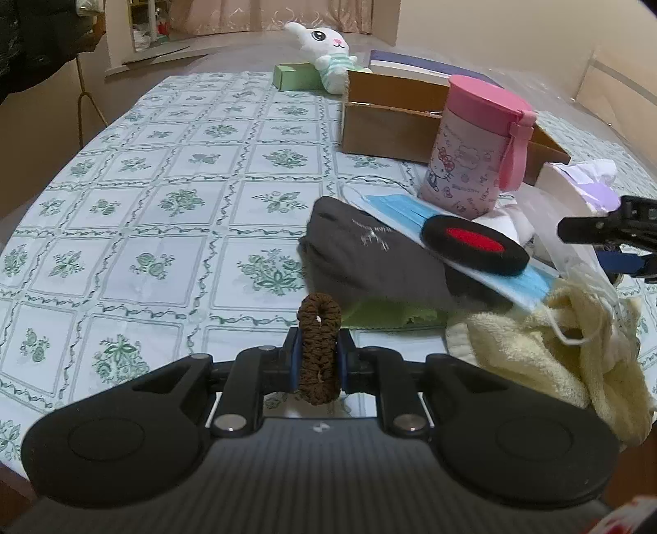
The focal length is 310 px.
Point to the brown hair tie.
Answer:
(320,348)

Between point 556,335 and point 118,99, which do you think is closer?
point 556,335

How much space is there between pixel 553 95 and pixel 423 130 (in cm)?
132.9

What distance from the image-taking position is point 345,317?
0.661 ft

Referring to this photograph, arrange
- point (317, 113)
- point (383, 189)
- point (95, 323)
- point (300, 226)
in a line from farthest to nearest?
point (317, 113) → point (383, 189) → point (300, 226) → point (95, 323)

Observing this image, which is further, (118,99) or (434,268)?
(118,99)

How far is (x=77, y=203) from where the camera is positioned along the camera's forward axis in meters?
0.28

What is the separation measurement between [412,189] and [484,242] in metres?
0.14

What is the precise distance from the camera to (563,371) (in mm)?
152

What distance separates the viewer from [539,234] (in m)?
0.20

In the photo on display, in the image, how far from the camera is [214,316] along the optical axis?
20.1cm

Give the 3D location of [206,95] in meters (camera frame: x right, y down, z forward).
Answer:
(-0.227, -0.329, 0.516)

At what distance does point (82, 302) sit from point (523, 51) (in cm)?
191.9

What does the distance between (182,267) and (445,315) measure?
20.2 cm

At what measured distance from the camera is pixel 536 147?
0.31 metres

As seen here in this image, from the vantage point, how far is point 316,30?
466mm

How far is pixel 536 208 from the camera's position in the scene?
21.8cm

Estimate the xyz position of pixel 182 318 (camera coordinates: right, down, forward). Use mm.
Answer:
(-97, 41, 197)
